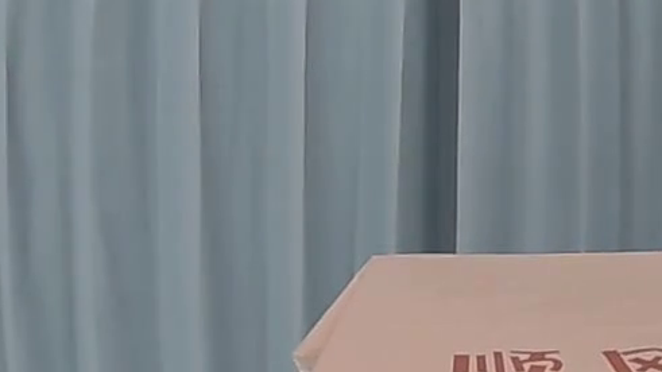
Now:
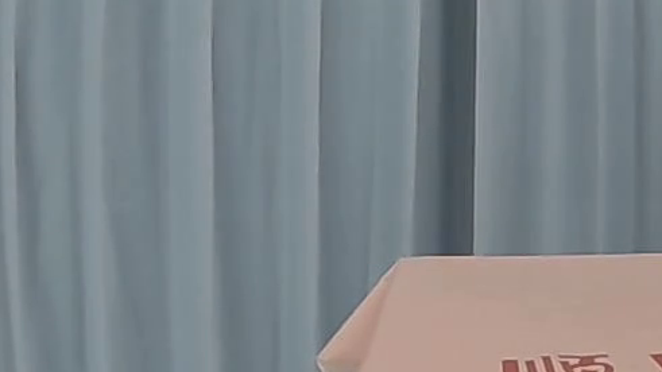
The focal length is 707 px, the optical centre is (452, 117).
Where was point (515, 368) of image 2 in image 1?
[466, 363]
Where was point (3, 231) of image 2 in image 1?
out of view
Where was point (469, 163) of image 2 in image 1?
[452, 163]
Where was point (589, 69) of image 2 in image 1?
[572, 69]
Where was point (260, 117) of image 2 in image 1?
[246, 117]
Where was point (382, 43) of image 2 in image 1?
[366, 44]
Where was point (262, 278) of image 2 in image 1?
[248, 276]
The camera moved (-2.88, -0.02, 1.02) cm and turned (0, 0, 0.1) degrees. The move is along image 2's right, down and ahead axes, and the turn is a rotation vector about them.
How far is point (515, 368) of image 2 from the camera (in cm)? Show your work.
In image 1: (466, 363)
Lens distortion: too large to triangulate
Estimated depth ≈ 39.8 cm
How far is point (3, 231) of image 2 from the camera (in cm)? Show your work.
In image 1: out of view, so can't triangulate
Estimated depth ≈ 120.3 cm
